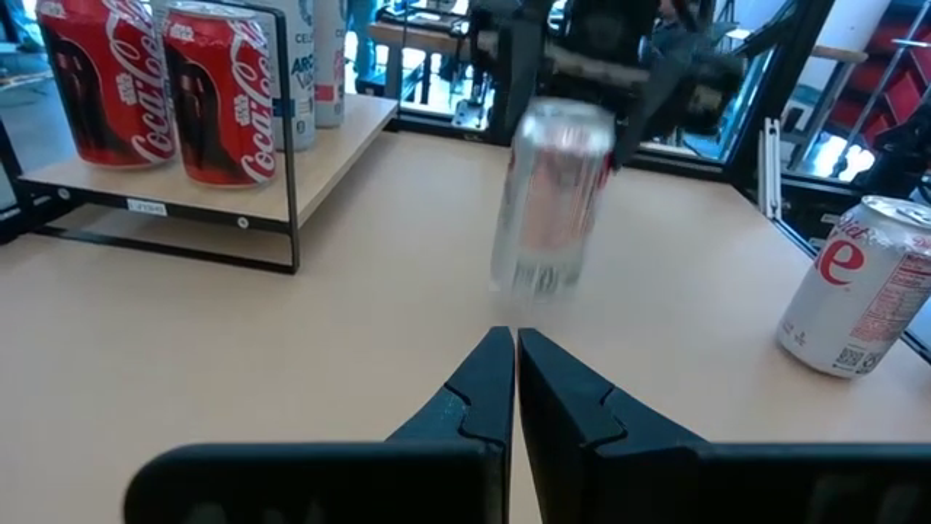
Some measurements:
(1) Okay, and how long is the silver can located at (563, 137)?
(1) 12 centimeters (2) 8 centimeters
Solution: (1) 12 centimeters
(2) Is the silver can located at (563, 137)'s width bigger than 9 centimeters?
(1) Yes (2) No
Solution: (2) No
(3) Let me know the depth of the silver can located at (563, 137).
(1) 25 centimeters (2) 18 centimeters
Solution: (1) 25 centimeters
